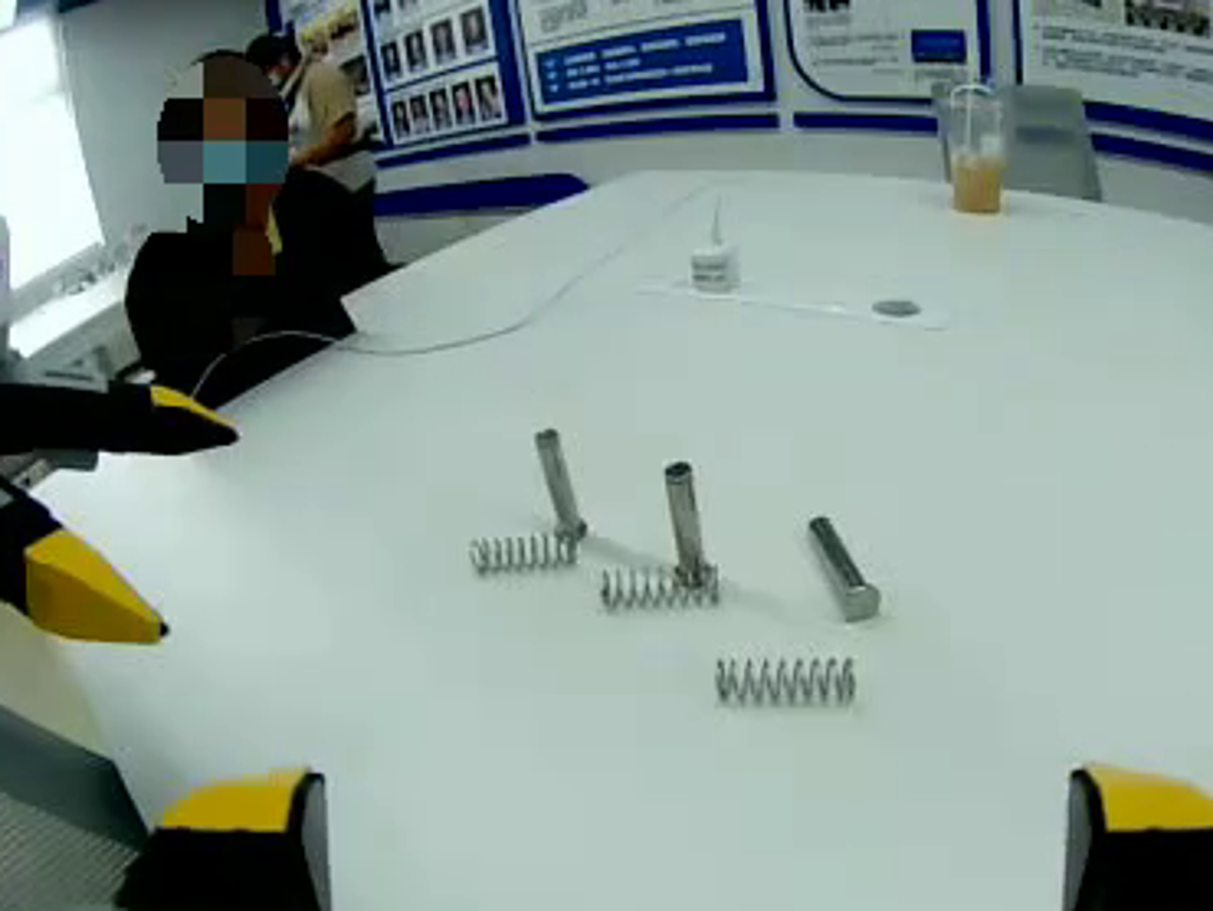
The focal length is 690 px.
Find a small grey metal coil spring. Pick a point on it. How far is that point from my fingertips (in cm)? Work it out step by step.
Where the fingertips would meet: pixel (720, 771), depth ≈ 12.5 cm
Small grey metal coil spring: pixel (795, 679), depth ≈ 24.4 cm
Ahead = object depth - fingertip depth = 24.4 - 12.5 = 11.9 cm
Right of the fingertips ≈ 3.1 cm
Down from the fingertips ≈ 2.1 cm
Straight-line distance = √(ahead² + right² + down²) = √(11.9² + 3.1² + 2.1²) = 12.5 cm
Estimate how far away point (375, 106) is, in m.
3.24
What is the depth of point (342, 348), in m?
0.64
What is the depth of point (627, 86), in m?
2.46
